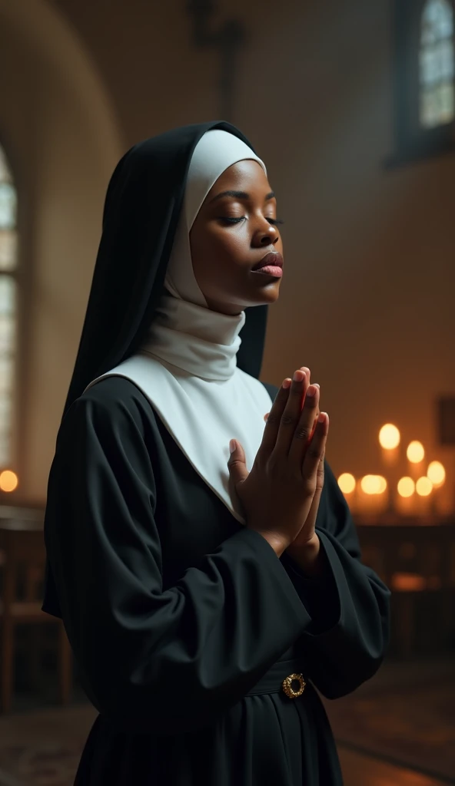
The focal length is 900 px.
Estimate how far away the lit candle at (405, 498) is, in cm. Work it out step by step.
Edges: (406, 476), (404, 515)
True size: about 29.5 cm
Size in pixels = sqrt((406 - 404)^2 + (515 - 476)^2) = 39 px
Depth = focal length * true size / size in pixels = 900 * 29.5 / 39 = 680.8 cm
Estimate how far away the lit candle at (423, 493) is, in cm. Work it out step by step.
Edges: (423, 476), (426, 516)
True size: about 30.4 cm
Size in pixels = sqrt((426 - 423)^2 + (516 - 476)^2) = 40 px
Depth = focal length * true size / size in pixels = 900 * 30.4 / 40 = 684.0 cm
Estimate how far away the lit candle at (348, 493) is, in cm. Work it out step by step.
Edges: (337, 478), (353, 509)
True size: about 27.0 cm
Size in pixels = sqrt((353 - 337)^2 + (509 - 478)^2) = 35 px
Depth = focal length * true size / size in pixels = 900 * 27.0 / 35 = 694.3 cm
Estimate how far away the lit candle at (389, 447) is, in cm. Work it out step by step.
Edges: (389, 423), (389, 466)
True size: about 32.8 cm
Size in pixels = 466 - 423 = 43 px
Depth = focal length * true size / size in pixels = 900 * 32.8 / 43 = 686.5 cm
